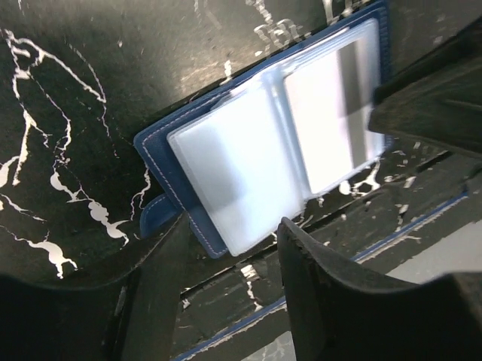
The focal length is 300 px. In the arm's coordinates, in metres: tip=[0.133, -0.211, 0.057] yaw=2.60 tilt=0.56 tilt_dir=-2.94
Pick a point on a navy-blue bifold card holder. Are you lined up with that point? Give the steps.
Navy-blue bifold card holder: at (239, 158)
Spot straight below the gripper: (214, 197)
Gap right in the picture ≈ 0.016 m
Gap up in the picture ≈ 0.020 m
Picture right, in the arm's axes = (cos(yaw), sin(yaw)) = (cos(2.60), sin(2.60)) = (-0.857, 0.516)
Picture up, in the arm's axes = (-sin(yaw), cos(yaw)) = (-0.516, -0.857)
Move = gap right · picture right + gap up · picture up = 0.016 · (-0.857, 0.516) + 0.020 · (-0.516, -0.857) = (-0.024, -0.009) m
Goal = tip + move = (0.133, -0.211) + (-0.024, -0.009) = (0.109, -0.220) m
Length of the move = √((-0.024)² + (-0.009)²) = 0.026 m
Lined up (within 0.02 m)? 0.026 ≥ 0.02, so no
